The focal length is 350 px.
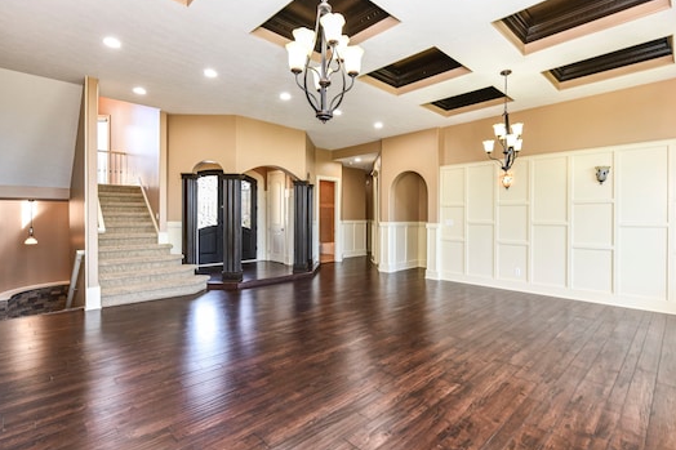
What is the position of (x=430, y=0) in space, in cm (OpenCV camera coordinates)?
(78, -188, 281)

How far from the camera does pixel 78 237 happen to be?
18.7 feet

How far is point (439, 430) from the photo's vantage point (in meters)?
2.06

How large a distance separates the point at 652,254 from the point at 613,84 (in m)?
2.34

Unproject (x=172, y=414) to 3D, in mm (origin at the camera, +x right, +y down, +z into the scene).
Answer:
(-1036, 1186, 2243)

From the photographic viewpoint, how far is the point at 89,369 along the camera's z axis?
9.52 ft

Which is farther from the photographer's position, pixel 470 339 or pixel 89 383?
pixel 470 339

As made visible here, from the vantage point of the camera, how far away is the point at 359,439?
1983mm

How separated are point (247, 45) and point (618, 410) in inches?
172

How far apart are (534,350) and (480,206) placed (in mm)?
3414

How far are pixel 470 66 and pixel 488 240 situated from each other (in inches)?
127

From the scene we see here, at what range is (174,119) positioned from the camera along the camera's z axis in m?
6.17

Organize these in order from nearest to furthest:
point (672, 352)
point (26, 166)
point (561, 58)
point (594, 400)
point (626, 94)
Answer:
1. point (594, 400)
2. point (672, 352)
3. point (561, 58)
4. point (626, 94)
5. point (26, 166)

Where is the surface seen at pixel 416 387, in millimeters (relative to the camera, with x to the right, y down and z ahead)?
(576, 1182, 2551)

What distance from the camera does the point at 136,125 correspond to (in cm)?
712

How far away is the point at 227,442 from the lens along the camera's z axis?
77.4 inches

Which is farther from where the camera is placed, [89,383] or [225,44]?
[225,44]

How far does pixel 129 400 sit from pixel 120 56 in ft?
11.8

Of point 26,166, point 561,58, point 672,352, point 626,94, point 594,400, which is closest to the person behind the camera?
point 594,400

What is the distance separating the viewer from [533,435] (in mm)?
2008

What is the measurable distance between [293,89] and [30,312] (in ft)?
23.4

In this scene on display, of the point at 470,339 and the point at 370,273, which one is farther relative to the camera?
the point at 370,273

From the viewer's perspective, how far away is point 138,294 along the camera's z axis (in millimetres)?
5085
